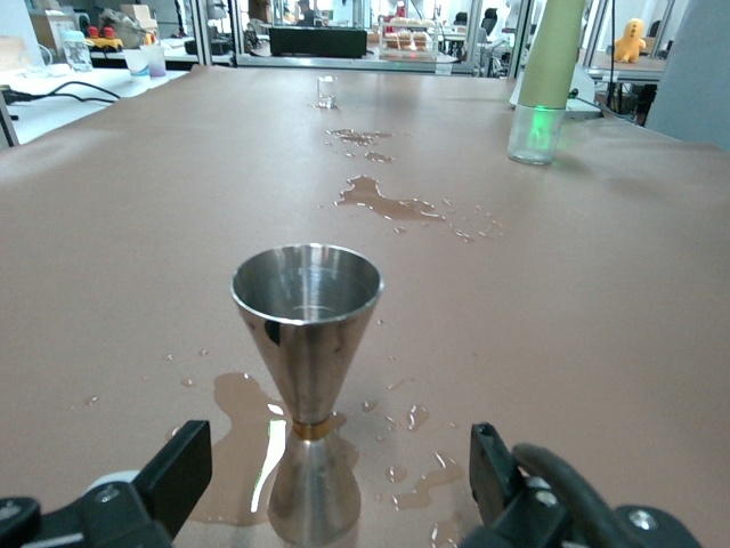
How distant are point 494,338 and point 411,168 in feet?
1.292

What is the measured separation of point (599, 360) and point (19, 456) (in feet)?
1.092

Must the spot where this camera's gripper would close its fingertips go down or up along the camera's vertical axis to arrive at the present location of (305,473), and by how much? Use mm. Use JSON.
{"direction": "down", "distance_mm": 26}

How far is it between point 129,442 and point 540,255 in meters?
0.361

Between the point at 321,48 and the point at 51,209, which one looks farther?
the point at 321,48

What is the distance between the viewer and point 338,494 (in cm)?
20.1

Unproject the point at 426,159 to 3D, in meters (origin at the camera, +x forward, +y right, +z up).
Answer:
(0.690, 0.090, 0.186)

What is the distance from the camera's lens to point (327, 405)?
6.20 inches

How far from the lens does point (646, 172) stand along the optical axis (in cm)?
67.4

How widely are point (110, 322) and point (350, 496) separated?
21.0 centimetres

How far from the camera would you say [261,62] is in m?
2.107

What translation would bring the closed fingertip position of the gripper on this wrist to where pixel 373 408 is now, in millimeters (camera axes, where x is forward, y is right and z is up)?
(84, 13, -10)

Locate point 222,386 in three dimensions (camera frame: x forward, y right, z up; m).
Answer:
(0.257, -0.085, -0.063)

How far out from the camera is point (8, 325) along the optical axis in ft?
0.970

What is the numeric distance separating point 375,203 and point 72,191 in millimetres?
353

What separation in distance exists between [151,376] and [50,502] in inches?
3.17

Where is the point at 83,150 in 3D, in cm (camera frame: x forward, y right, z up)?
(65.2, -42.4, 19.1)

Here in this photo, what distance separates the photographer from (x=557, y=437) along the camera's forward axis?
235mm

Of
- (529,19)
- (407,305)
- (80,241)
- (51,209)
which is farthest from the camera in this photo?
(529,19)

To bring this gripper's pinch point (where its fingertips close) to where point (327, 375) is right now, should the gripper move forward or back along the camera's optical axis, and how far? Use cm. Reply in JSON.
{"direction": "back", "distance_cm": 2.4}

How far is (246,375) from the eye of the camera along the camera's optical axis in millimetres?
266

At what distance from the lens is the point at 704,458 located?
0.747 ft

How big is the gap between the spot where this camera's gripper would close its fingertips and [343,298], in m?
0.056

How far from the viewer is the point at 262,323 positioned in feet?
0.404

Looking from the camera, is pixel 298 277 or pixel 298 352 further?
pixel 298 277

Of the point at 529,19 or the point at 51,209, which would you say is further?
the point at 529,19

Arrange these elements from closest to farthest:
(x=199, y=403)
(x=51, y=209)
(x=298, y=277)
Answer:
1. (x=298, y=277)
2. (x=199, y=403)
3. (x=51, y=209)
